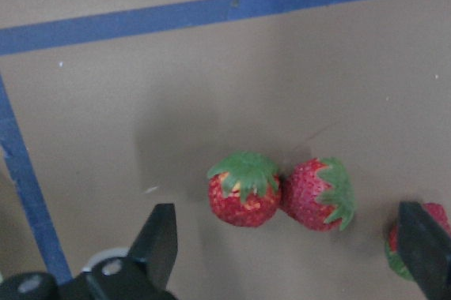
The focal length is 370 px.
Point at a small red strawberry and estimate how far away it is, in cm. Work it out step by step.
Position in the image: (319, 200)
Edges: (282, 194), (353, 194)
Size in pixels = 353 − 282 = 71 px
Physical size ≈ 3.0 cm
Distance from the camera = focal length × physical size ÷ size in pixels = 370 × 3.0 ÷ 71 = 15.6 cm
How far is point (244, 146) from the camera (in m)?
0.169
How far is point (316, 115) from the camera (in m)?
0.169
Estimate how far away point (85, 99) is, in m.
0.152
